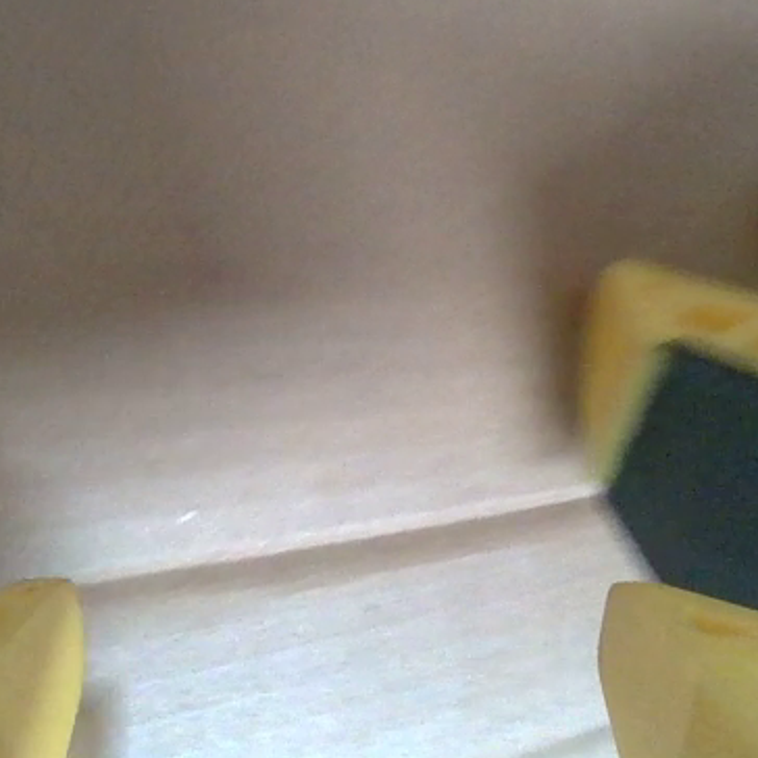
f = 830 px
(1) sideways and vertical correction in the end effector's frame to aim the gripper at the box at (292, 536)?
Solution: left 0.8 cm, then down 2.0 cm
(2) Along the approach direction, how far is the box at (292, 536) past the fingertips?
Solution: 3.8 cm
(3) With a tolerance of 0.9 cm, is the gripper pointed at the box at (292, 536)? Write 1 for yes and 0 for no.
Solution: 0
